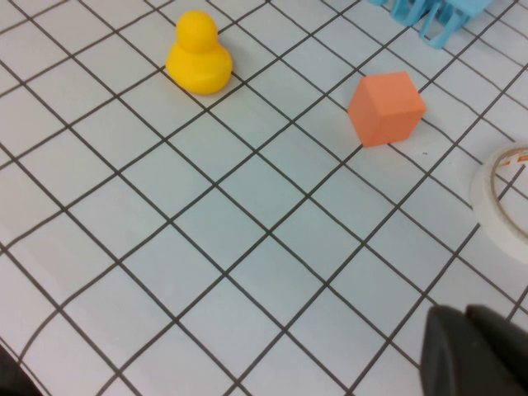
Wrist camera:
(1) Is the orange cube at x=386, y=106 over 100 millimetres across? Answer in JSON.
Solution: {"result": false}
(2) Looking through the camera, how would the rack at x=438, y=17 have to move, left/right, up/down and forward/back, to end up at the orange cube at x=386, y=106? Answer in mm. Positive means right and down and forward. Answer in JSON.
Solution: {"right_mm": -74, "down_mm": 101, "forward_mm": -107}
